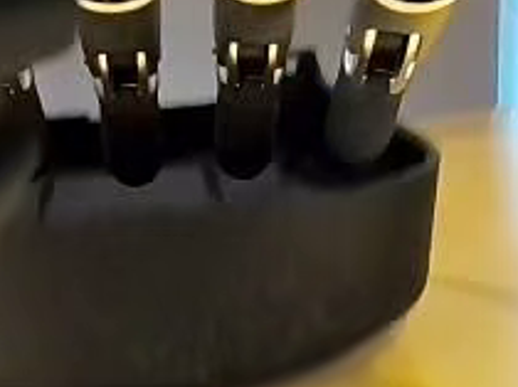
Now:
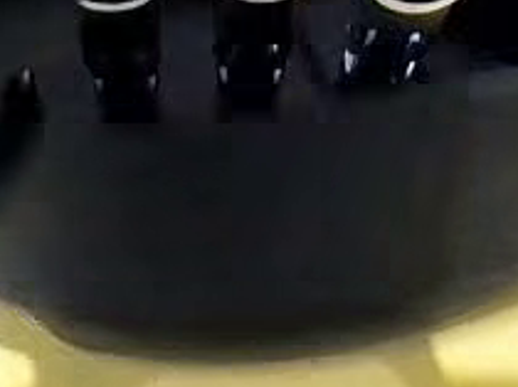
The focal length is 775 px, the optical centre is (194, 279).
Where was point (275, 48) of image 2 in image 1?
on the gripper
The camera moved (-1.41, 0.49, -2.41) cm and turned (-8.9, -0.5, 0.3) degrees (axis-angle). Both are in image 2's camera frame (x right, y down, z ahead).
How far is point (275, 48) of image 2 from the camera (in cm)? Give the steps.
Match in image 1: it moves with the camera, so can't triangulate
Estimated depth: about 16.1 cm
